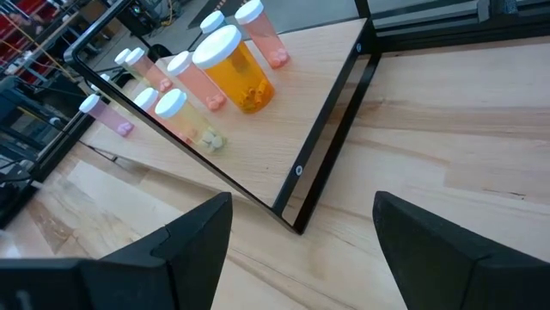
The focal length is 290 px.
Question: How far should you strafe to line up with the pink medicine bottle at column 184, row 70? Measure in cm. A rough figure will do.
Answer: 9 cm to the left.

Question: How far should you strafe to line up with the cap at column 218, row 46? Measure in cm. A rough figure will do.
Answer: 5 cm to the left.

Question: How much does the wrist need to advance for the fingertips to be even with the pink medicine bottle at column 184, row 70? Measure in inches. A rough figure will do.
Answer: 6 in.

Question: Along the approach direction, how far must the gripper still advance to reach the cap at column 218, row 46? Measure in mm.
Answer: 115 mm.

